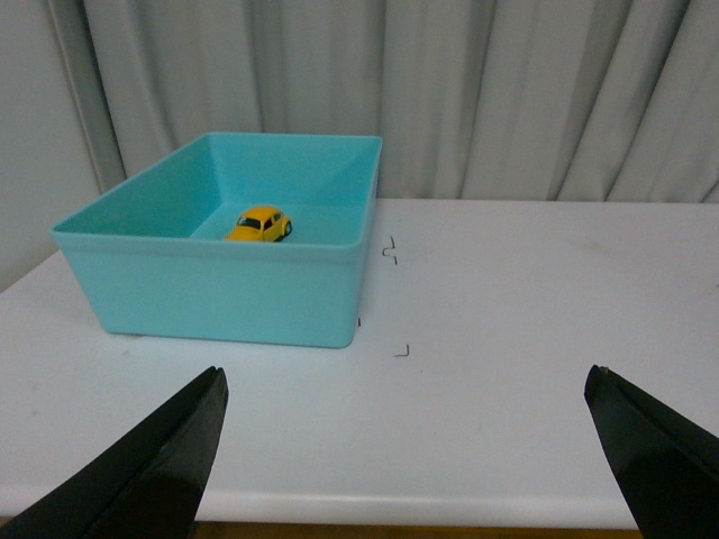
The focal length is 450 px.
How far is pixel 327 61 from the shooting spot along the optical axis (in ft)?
1.844

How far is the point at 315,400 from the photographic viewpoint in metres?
0.340

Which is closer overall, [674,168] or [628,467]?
[628,467]

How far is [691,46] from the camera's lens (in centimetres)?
53.0

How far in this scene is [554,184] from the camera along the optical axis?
64.3cm

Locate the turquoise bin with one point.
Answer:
(226, 286)

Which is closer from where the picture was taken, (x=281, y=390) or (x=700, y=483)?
(x=700, y=483)

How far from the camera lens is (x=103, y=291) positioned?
1.237 feet

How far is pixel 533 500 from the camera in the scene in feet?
0.922

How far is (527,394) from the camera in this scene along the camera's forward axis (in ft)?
1.157

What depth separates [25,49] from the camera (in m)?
0.487

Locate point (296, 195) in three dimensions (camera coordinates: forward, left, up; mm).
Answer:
(636, 89, 113)

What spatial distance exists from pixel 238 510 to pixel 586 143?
0.601 meters

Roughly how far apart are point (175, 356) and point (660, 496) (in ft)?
1.235

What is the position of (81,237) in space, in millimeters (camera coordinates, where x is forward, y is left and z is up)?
(342, 213, 30)

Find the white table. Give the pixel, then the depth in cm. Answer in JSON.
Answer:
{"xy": [528, 338], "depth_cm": 41.4}

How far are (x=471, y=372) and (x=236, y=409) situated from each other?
19.0 centimetres

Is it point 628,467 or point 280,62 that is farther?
point 280,62

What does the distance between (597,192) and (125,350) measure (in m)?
0.630
